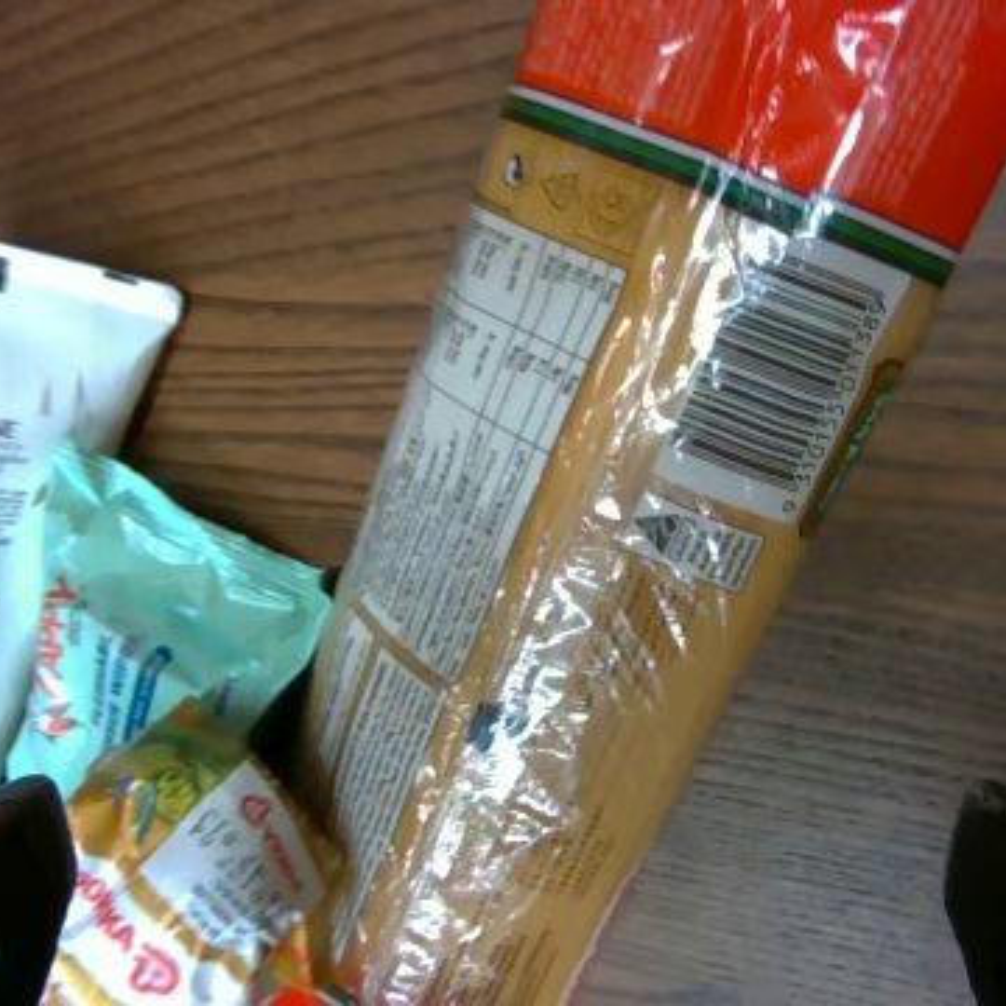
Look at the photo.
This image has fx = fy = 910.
Prompt: If you subtract the horizontal image position of the barcode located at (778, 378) from that of the green sachet located at (183, 613), measured from the left edge, is the result positive?
Response: No

Prompt: If the photo were flipped upside down, which of the barcode or the green sachet located at (183, 613) would end up nearer the top edge?
Response: The green sachet

Prompt: Would a small pan to the right move the green sachet located at (183, 613) closer to the edge of the picture?
Response: Yes

Prompt: A hand reaching in from which edge of the photo is less likely to knock the barcode, left or right?
Response: Left

Prompt: Suppose we store range-from-camera for the barcode and the green sachet located at (183, 613). Which gets the maximum of the two ranges, the green sachet located at (183, 613) or the barcode?
Response: The green sachet

